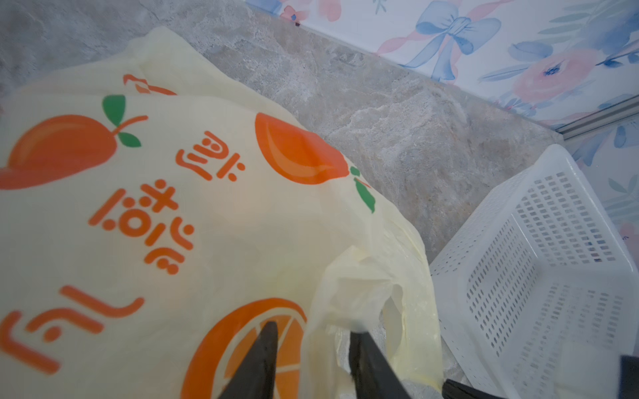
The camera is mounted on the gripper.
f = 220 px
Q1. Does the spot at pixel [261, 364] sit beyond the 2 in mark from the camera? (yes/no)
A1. yes

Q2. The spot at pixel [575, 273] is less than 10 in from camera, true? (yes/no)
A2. no

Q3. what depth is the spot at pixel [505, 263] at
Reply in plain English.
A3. The z-distance from the camera to the spot at pixel [505, 263] is 15.8 in.

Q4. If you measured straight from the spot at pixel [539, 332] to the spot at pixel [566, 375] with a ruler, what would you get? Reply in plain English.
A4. The direct distance between the spot at pixel [539, 332] and the spot at pixel [566, 375] works out to 2.4 in.

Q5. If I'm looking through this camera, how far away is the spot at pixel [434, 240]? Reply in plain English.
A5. The picture puts the spot at pixel [434, 240] at a depth of 13.8 in.

